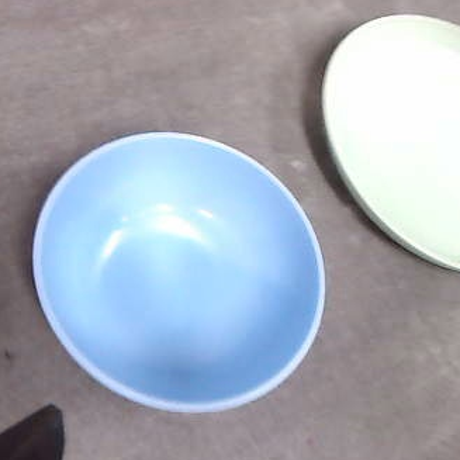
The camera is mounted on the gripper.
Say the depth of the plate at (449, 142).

457 mm

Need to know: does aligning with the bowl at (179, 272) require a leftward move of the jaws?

Yes

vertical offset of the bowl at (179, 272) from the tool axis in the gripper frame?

50 mm down

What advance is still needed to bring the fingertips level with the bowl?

211 mm

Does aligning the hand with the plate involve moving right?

Yes

